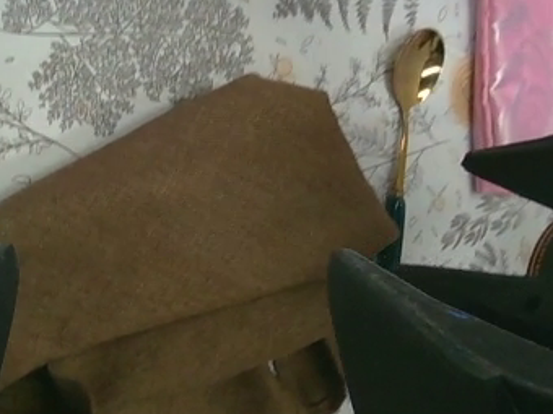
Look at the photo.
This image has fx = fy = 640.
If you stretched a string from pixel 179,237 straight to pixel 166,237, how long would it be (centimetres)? 0.6 centimetres
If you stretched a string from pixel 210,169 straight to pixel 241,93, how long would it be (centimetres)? 4.1 centimetres
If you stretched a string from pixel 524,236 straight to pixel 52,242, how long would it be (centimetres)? 35.9 centimetres
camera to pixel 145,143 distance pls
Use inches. 10.6 inches from the camera.
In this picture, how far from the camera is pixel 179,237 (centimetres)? 27.1 centimetres.
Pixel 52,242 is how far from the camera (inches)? 9.8 inches.
